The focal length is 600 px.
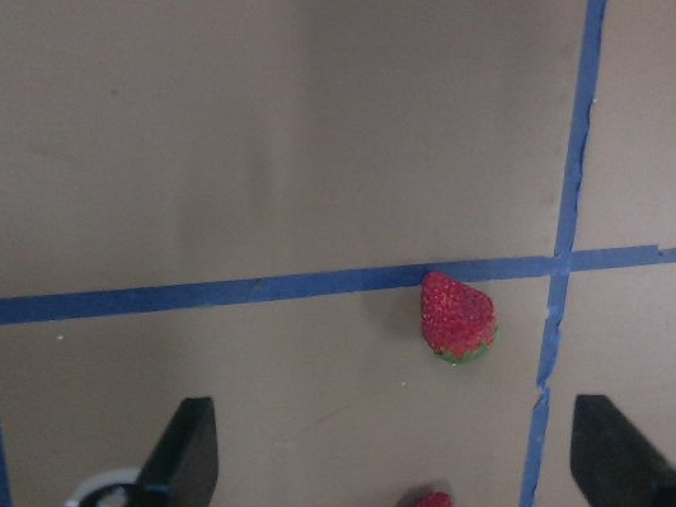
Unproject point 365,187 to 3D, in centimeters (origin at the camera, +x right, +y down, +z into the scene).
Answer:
(1.1, -2.6, 23.4)

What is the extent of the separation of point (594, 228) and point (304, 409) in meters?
0.154

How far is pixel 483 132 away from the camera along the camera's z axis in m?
0.242

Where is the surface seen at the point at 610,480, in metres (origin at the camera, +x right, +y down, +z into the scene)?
(0.056, 0.047, 0.120)

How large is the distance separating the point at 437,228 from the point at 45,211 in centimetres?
14.8

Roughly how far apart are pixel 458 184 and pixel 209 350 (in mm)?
120

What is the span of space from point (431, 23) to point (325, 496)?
205 millimetres

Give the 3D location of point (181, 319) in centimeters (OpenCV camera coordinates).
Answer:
(-6.0, 2.5, 22.7)

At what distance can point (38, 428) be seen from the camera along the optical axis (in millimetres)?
223

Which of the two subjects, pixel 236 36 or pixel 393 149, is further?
pixel 393 149

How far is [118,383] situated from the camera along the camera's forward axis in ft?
0.743

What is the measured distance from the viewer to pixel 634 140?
0.263 metres

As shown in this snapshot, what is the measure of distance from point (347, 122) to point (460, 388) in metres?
0.132

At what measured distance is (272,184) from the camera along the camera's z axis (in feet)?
0.733

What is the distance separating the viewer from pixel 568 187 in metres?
0.260

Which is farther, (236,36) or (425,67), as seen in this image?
(425,67)

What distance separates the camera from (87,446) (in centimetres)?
23.0

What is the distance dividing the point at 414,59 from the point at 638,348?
187 mm

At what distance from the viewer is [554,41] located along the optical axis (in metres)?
0.240

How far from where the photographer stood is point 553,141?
0.252 m

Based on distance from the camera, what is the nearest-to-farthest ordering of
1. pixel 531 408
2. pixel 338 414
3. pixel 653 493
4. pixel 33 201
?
pixel 653 493 < pixel 33 201 < pixel 338 414 < pixel 531 408

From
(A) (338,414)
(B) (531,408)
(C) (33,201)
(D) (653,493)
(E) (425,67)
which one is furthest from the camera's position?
(B) (531,408)
